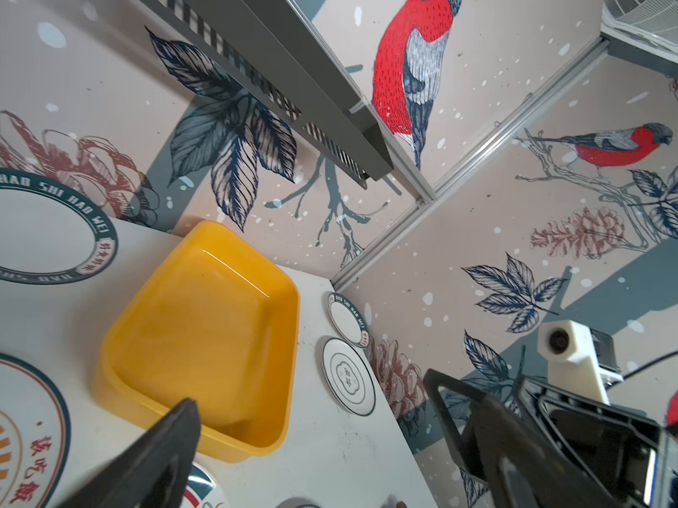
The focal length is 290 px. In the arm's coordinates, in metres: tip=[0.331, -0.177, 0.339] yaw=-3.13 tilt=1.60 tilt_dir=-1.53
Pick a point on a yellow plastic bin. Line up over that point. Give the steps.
Yellow plastic bin: at (204, 334)
Going straight down, the gripper lands: below the picture
Error right in the picture: about 0.008 m
Error up in the picture: about 0.305 m
Picture right, in the arm's axes = (cos(yaw), sin(yaw)) = (cos(-3.13), sin(-3.13)) = (-1.000, -0.012)
Picture up, in the arm's axes = (-sin(yaw), cos(yaw)) = (0.012, -1.000)
Move = error right * picture right + error up * picture up = 0.008 * (-1.000, -0.012) + 0.305 * (0.012, -1.000) = (-0.004, -0.305) m
New position = tip + move = (0.331, -0.177) + (-0.004, -0.305) = (0.327, -0.482) m
Length of the move = sqrt((-0.004)^2 + (-0.305)^2) = 0.305 m
Lined up to begin with (within 0.02 m)? 0.305 >= 0.02, so no
